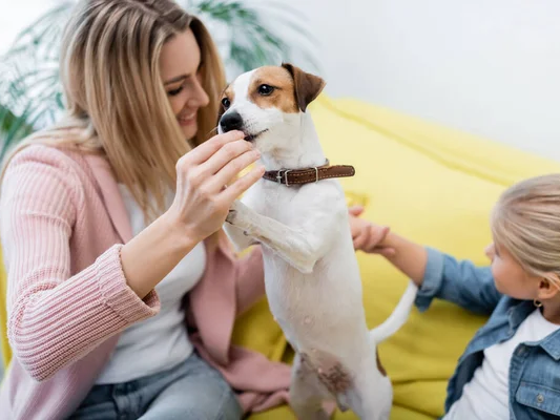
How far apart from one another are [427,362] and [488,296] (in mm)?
182

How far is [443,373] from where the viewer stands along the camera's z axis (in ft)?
3.55

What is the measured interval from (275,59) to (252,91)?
83cm

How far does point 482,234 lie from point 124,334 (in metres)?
0.74

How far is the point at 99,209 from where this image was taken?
955 millimetres

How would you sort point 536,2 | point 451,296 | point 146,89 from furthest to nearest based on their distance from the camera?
1. point 536,2
2. point 451,296
3. point 146,89

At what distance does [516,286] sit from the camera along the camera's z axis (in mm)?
871

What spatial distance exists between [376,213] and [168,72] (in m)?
0.53

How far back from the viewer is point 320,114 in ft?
4.10

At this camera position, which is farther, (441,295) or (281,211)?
(441,295)

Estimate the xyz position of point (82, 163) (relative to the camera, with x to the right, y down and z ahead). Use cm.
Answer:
(-35, -8, 98)

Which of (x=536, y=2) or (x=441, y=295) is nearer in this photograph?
(x=441, y=295)

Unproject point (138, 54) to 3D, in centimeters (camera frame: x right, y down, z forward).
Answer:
(-23, -25, 88)

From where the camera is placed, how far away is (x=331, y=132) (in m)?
1.14

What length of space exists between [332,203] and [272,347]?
626mm

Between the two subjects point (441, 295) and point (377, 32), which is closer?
point (441, 295)

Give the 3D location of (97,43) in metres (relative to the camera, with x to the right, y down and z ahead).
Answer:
(-0.29, -0.27, 0.88)

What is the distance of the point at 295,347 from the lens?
2.69 ft

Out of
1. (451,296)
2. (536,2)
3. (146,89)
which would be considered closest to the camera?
(146,89)

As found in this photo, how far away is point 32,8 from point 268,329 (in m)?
1.33

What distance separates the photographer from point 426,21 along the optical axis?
145 cm

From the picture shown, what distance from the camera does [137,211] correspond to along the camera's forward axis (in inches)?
39.6

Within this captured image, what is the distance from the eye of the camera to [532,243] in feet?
2.74
